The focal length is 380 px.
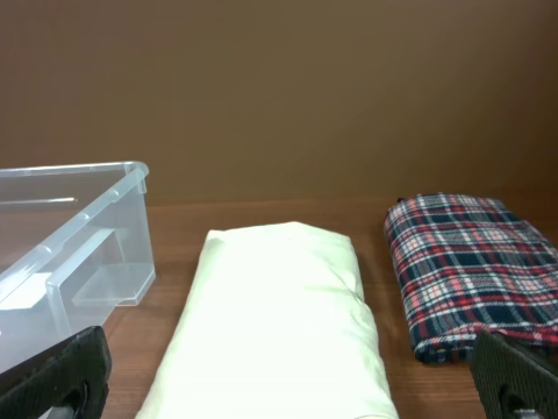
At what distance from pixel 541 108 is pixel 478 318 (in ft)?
1.363

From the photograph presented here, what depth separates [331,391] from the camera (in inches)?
9.63

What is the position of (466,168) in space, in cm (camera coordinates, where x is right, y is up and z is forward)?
(30.7, 6.7, 59.6)

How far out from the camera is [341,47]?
52.7 centimetres

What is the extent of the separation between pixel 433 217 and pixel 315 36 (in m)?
0.296

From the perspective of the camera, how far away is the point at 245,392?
9.88 inches

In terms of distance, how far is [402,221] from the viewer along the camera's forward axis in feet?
1.454

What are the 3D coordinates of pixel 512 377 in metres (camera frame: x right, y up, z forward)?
(0.050, -0.036, 0.077)

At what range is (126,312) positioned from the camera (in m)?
0.408

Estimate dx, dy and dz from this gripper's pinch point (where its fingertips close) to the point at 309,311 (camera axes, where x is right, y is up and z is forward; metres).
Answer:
(0.021, -0.051, 0.221)

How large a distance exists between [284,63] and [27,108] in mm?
408

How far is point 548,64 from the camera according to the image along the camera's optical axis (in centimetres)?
51.8

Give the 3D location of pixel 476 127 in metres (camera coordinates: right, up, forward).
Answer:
(0.306, 0.127, 0.566)

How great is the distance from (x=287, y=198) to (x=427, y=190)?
234mm

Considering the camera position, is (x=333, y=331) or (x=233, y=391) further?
(x=333, y=331)

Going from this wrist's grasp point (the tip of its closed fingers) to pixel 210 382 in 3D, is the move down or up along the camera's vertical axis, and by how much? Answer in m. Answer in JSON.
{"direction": "down", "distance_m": 0.084}

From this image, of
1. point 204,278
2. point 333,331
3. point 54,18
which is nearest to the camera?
point 333,331

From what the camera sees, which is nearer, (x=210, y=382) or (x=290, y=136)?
(x=210, y=382)

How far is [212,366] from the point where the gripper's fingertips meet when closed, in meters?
0.202

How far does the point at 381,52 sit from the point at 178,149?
345 mm

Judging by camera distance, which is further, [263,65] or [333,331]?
[263,65]

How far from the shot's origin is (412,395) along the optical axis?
28.4cm

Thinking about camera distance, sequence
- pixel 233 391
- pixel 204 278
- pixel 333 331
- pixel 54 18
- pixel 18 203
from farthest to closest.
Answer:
pixel 54 18
pixel 18 203
pixel 204 278
pixel 333 331
pixel 233 391

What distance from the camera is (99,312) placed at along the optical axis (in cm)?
37.6

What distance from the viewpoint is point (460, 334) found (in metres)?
0.295

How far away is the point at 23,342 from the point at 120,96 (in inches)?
16.18

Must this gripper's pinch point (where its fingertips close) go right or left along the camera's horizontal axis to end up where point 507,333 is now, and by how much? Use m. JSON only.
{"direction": "right", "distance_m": 0.177}
